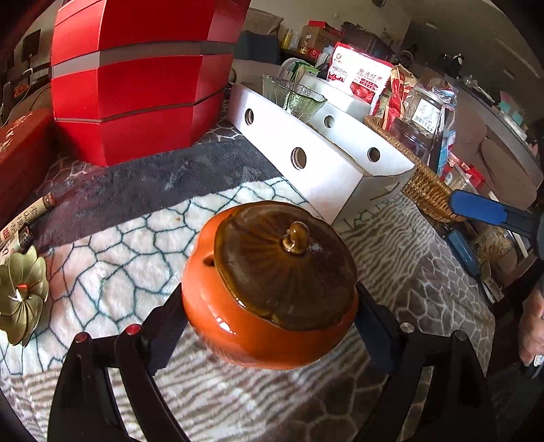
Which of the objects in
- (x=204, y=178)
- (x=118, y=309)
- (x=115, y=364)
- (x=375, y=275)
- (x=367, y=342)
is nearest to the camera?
(x=115, y=364)

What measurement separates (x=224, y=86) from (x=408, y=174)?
0.293m

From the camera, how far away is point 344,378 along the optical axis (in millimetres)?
110

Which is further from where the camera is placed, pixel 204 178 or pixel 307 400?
pixel 204 178

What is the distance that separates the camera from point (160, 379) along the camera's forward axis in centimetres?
8.3

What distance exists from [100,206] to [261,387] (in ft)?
0.627

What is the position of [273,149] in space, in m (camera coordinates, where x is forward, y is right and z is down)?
(0.241, 0.003, -0.095)

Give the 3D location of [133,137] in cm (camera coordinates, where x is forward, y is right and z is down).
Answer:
(17.4, -14.7, -9.7)

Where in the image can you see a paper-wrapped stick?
[27, 214]

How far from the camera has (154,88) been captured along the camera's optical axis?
0.148m

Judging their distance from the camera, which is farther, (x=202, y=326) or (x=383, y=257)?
(x=383, y=257)

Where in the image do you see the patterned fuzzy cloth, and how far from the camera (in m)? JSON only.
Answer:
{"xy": [112, 265], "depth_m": 0.116}

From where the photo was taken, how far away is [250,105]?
25.1 cm

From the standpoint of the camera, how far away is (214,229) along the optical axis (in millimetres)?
85

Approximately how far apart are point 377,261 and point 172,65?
28.2cm

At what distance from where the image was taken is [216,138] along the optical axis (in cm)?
26.1

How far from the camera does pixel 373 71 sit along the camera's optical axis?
1.177ft

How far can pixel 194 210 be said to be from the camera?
0.170 m

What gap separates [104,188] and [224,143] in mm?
159
